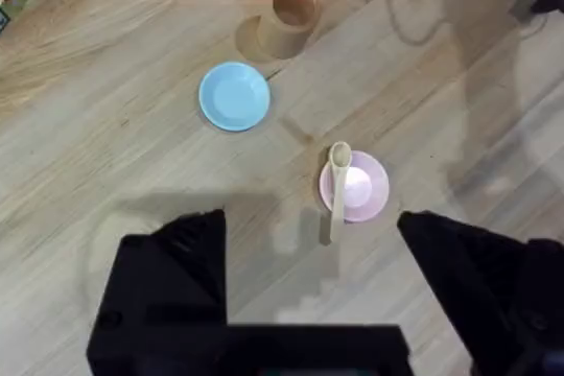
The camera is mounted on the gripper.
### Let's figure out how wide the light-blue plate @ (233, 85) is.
7.9 cm

